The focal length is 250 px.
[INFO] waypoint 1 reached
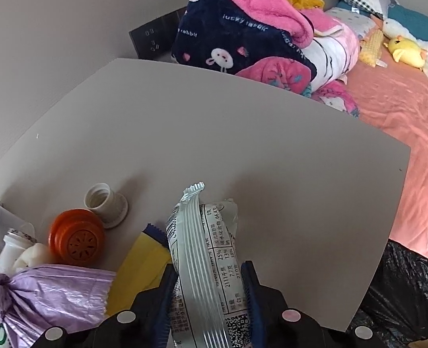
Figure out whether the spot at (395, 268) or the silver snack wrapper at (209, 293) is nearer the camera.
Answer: The silver snack wrapper at (209, 293)
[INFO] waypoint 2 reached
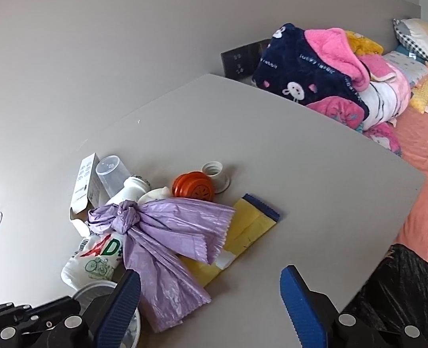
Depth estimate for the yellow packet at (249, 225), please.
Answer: Approximately 22.6 centimeters
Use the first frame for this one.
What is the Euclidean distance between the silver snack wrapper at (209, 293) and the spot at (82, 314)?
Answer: Approximately 6.5 centimeters
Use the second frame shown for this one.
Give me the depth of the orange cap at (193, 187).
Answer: Approximately 24.0 centimeters
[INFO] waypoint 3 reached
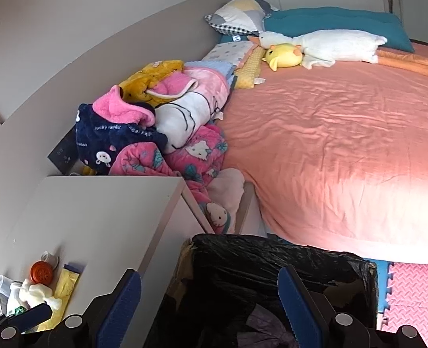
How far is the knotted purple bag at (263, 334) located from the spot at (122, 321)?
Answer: Approximately 44.7 centimeters
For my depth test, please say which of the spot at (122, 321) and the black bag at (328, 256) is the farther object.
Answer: The black bag at (328, 256)
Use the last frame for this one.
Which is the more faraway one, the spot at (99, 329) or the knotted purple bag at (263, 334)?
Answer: The knotted purple bag at (263, 334)
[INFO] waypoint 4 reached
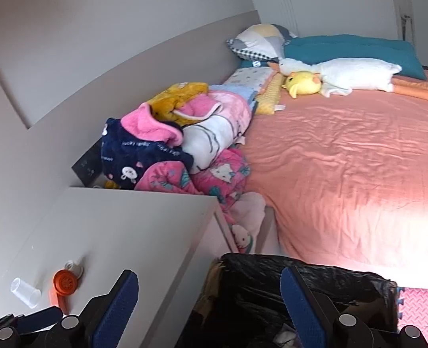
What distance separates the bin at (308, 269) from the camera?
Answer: Approximately 34.2 centimeters
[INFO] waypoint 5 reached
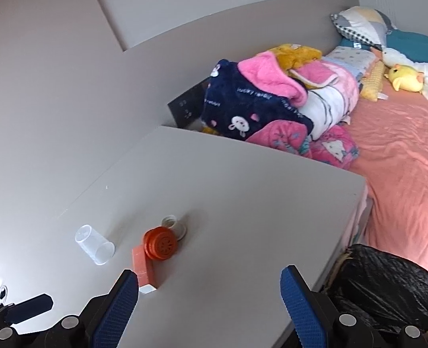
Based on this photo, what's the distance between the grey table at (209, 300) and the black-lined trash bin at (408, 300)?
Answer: Approximately 32.9 centimeters
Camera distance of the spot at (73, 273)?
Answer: Approximately 33.4 centimeters
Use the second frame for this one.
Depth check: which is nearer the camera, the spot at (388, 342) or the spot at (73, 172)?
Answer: The spot at (388, 342)
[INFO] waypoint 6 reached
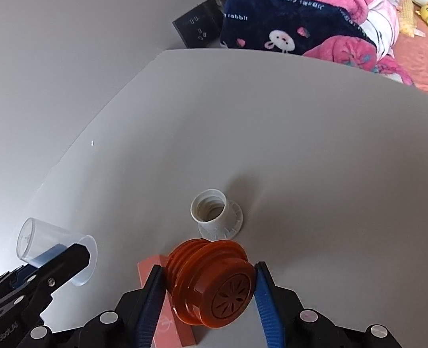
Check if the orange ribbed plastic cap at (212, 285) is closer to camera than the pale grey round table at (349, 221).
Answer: Yes
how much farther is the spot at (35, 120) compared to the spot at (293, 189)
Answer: Approximately 12.0 centimeters
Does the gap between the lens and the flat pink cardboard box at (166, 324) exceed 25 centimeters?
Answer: No
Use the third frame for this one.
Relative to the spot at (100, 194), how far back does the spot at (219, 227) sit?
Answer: Approximately 12.9 centimeters
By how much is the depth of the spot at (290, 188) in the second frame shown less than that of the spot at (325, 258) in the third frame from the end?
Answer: 51.1 centimeters
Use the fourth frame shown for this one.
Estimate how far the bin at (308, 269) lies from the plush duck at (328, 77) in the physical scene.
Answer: Approximately 122.5 centimeters
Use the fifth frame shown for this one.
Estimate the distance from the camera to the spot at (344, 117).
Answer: Approximately 80.6 centimeters
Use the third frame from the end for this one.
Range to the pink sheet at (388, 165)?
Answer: Approximately 70.6 centimeters
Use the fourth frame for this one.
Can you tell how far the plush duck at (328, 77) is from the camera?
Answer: Approximately 120.6 centimeters
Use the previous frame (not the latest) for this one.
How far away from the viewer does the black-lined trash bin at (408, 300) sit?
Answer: Approximately 25.9 centimeters
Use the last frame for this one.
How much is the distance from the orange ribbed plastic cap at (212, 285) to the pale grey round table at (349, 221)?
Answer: Approximately 9.9 centimeters
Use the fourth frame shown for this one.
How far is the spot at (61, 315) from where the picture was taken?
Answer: Approximately 18.6 centimeters
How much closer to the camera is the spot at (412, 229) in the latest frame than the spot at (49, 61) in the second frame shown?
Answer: 21.5 centimeters
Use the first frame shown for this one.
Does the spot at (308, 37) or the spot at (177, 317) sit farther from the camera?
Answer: The spot at (308, 37)
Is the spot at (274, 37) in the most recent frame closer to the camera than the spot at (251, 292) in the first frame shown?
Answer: No
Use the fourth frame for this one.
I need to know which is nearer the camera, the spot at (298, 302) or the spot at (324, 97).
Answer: The spot at (298, 302)
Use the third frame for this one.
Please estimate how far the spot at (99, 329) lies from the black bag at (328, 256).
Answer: Approximately 32.7 centimeters
